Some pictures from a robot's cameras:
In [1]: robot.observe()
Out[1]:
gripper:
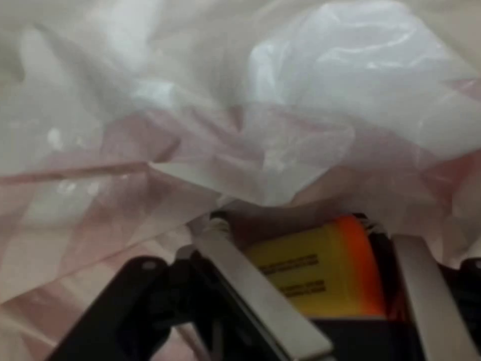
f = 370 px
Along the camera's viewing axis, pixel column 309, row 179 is 15 cm out.
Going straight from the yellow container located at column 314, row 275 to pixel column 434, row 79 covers 9 cm.
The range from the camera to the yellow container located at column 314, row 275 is 13 cm.
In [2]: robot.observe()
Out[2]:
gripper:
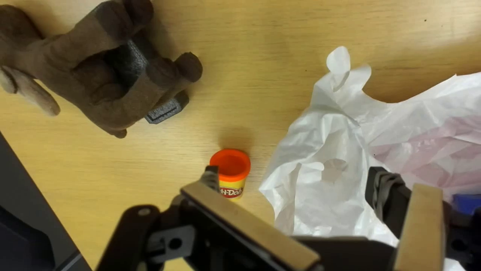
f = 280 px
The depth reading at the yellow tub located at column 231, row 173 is 34 cm.
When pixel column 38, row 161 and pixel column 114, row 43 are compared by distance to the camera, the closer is pixel column 114, row 43.
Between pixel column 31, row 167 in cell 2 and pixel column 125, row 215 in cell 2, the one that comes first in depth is pixel column 125, row 215 in cell 2.
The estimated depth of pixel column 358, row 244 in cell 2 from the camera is 9 cm.
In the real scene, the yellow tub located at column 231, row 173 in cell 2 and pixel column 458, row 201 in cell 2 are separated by 30 cm, point to point.
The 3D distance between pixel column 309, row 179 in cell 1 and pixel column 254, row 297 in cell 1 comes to 7 cm.
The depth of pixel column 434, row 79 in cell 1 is 14 cm.
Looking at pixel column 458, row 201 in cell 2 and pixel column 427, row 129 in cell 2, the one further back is pixel column 458, row 201 in cell 2.
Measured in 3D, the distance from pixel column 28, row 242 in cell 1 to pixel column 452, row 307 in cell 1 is 16 cm.
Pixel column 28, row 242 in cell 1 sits 15 cm from the camera.
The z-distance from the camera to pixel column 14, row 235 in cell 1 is 15 cm.
